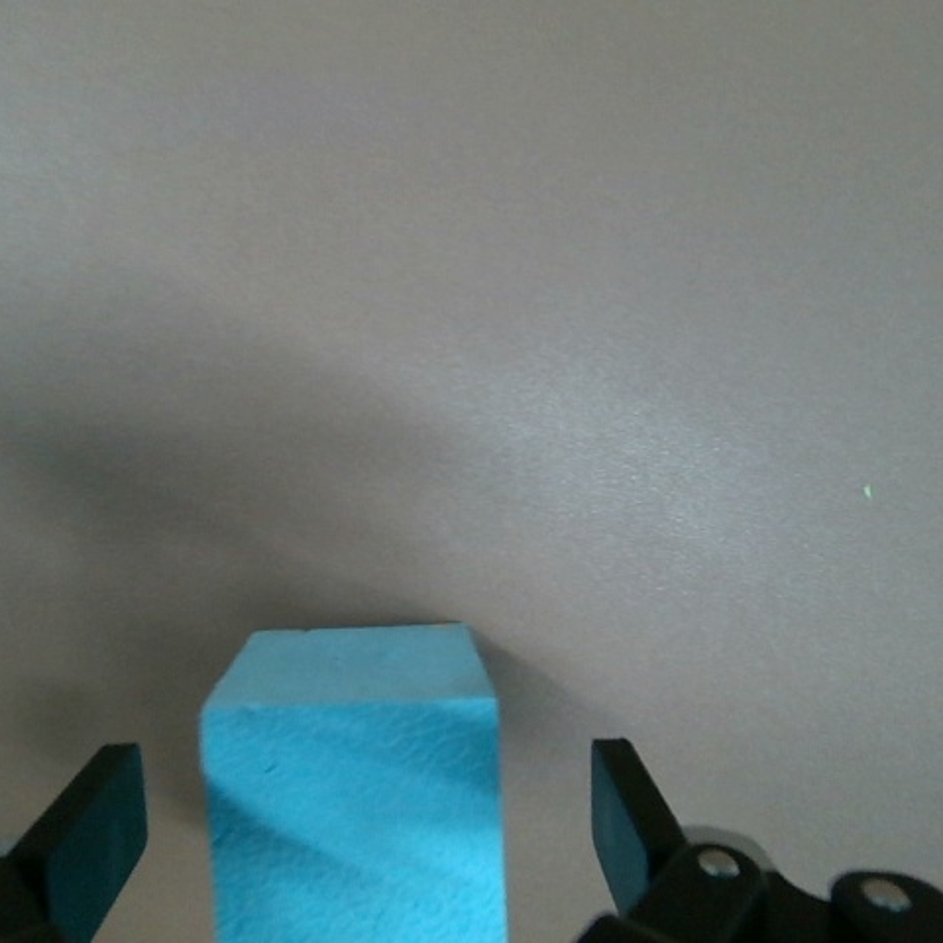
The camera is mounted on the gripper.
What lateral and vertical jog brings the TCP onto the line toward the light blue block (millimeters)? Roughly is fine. 3 mm left / 11 mm up
